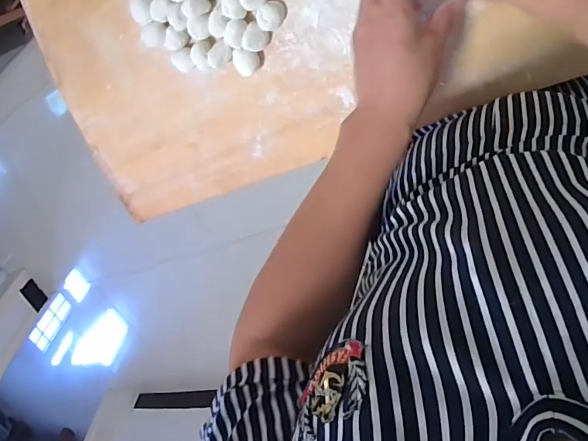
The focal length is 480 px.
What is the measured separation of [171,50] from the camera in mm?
478

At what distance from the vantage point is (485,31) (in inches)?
15.64

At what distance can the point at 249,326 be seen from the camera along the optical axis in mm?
348

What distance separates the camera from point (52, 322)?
529.8cm

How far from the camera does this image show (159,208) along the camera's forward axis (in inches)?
24.73

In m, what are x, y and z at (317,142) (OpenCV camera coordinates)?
(0.025, -0.086, 0.521)

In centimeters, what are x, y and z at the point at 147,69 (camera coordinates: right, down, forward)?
(-17.6, -16.1, 50.9)

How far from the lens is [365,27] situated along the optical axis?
36.1 cm

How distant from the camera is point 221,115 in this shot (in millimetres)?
512

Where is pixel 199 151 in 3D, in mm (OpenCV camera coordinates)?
(-114, -77, 551)

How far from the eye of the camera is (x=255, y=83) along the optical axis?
482 mm

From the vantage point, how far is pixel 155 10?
1.482 feet
